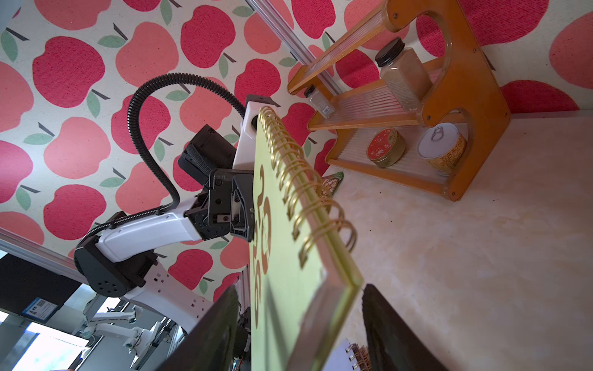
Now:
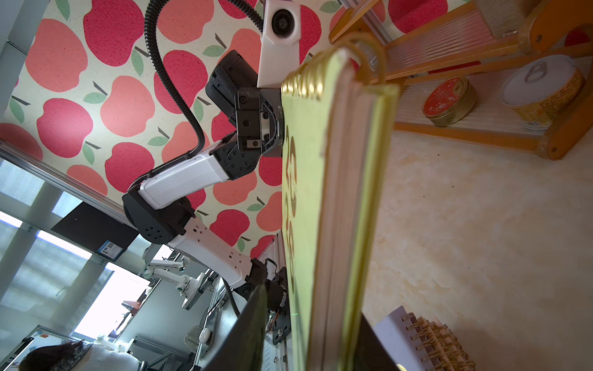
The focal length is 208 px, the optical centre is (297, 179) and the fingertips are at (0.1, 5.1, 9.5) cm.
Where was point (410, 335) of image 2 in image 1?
[352, 365]
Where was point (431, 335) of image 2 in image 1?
[369, 362]
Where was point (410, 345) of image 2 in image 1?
out of view
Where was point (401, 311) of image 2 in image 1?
[345, 343]
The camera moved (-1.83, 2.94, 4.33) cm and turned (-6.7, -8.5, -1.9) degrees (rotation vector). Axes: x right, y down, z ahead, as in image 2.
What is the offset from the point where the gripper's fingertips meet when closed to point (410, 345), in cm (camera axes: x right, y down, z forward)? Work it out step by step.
In image 1: out of view, so can't triangulate
Depth by eye ≈ 20.3 cm
Right of the camera ≈ 11.0 cm
Down from the camera ≈ 15.2 cm
Offset = (right, down, depth) - fingertips = (11.0, 15.2, 20.3) - (0.1, 5.1, 9.5) = (10.9, 10.1, 10.8) cm
Would closing now pinch that exact spot? no
